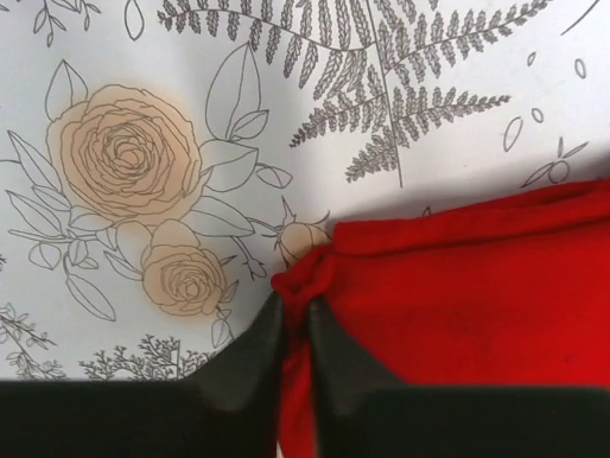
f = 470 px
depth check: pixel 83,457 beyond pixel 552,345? no
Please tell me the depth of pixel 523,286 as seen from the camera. 14.3 centimetres
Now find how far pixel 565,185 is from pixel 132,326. 14.3 centimetres
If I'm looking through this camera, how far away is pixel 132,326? 15.2 centimetres
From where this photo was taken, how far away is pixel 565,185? 14.1 centimetres
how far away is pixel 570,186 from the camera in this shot 14.1 centimetres
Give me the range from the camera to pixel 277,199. 13.7 centimetres
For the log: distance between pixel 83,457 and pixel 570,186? 14.8 centimetres
